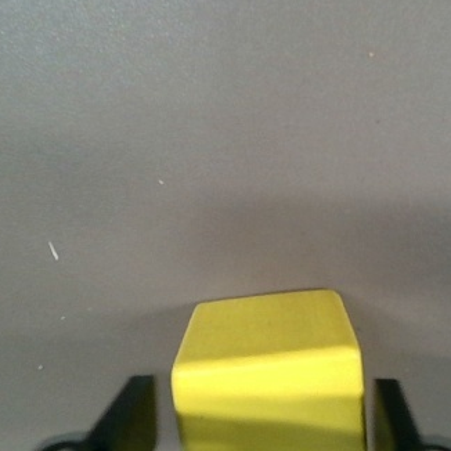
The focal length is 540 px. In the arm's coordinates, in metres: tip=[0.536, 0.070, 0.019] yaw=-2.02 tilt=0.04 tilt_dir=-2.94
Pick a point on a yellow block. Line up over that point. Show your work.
Yellow block: at (267, 381)
Spot straight below the gripper: (268, 404)
Error right in the image ≈ 0.001 m
Error up in the image ≈ 0.019 m
Image right, in the arm's axes = (cos(yaw), sin(yaw)) = (cos(-2.02), sin(-2.02)) = (-0.434, -0.901)
Image up, in the arm's axes = (-sin(yaw), cos(yaw)) = (0.901, -0.434)
Move = error right · image right + error up · image up = 0.001 · (-0.434, -0.901) + 0.019 · (0.901, -0.434) = (0.017, -0.009) m
New position = tip + move = (0.536, 0.070) + (0.017, -0.009) = (0.553, 0.061) m
Distance to move = √(0.017² + (-0.009)²) = 0.019 m
Lined up already (within 0.02 m)? 0.019 < 0.02, so yes
